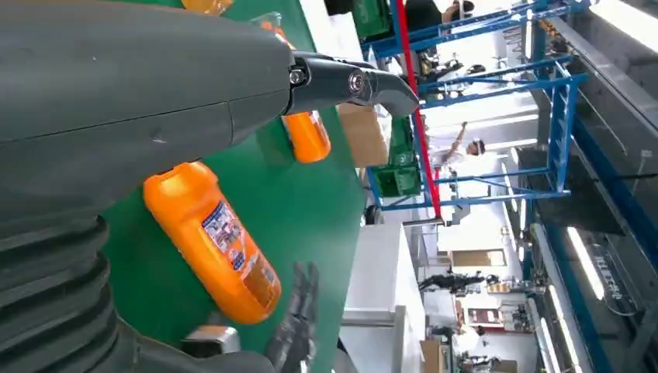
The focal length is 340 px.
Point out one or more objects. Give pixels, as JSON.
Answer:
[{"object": "orange bottle", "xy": [212, 241]}]

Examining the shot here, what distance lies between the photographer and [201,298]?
0.425 metres

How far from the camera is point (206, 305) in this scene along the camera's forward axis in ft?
1.412
